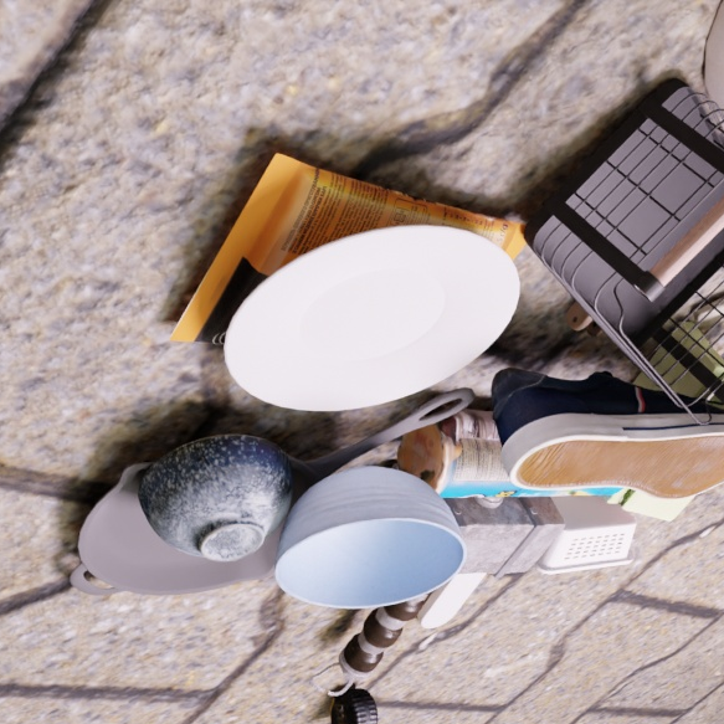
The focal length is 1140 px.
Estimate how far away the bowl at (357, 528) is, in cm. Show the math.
Edges: (277, 550), (465, 550)
True span ≈ 15.0 cm
Apparent span = 465 - 277 = 188 px
Distance = focal length × true span / apparent span = 1140 × 15.0 / 188 = 91.0 cm
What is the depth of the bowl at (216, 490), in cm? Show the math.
Edges: (138, 495), (294, 495)
True span ≈ 11.6 cm
Apparent span = 294 - 138 = 156 px
Distance = focal length × true span / apparent span = 1140 × 11.6 / 156 = 84.8 cm
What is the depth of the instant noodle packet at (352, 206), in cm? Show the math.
Edges: (170, 336), (522, 233)
True span ≈ 25.6 cm
Apparent span = √((522 - 170)² + (336 - 233)²) = 367 px
Distance = focal length × true span / apparent span = 1140 × 25.6 / 367 = 79.5 cm
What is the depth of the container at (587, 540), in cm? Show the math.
Edges: (538, 560), (630, 560)
True span ≈ 9.5 cm
Apparent span = 630 - 538 = 92 px
Distance = focal length × true span / apparent span = 1140 × 9.5 / 92 = 117.7 cm
